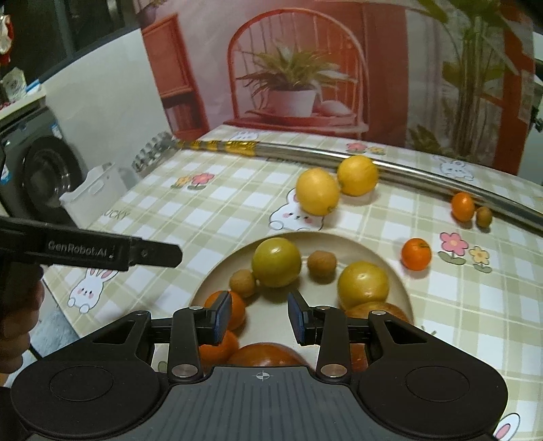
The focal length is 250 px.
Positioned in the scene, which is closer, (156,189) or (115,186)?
(156,189)

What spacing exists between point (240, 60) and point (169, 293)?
68.9 cm

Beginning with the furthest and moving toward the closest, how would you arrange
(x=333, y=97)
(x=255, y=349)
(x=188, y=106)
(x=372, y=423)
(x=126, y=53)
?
1. (x=126, y=53)
2. (x=188, y=106)
3. (x=333, y=97)
4. (x=255, y=349)
5. (x=372, y=423)

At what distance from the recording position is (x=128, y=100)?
1.09 metres

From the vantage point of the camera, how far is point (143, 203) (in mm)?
429

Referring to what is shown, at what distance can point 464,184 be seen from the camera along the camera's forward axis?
0.28 metres

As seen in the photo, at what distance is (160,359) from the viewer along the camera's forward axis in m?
0.20

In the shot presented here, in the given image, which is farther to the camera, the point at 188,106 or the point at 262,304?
the point at 188,106

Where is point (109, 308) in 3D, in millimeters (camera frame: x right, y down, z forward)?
(-190, 90, 266)

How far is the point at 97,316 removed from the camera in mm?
260

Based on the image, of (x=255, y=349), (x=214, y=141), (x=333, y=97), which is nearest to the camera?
(x=255, y=349)

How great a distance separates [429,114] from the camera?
50.6 cm

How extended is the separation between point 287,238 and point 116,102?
1376 mm

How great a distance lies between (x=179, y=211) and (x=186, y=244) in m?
0.08

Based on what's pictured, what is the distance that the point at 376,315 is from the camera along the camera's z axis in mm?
87

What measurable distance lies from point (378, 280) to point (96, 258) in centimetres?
20.0

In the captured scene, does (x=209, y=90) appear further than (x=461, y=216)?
Yes

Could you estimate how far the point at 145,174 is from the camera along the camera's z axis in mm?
634

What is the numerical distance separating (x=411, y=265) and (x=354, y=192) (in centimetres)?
13.3

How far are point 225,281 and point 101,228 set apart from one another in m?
0.30

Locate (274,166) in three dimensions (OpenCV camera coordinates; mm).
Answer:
(24, -126, 439)

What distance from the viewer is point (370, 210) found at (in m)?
0.32

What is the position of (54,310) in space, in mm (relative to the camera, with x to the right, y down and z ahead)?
(-315, 112, 278)
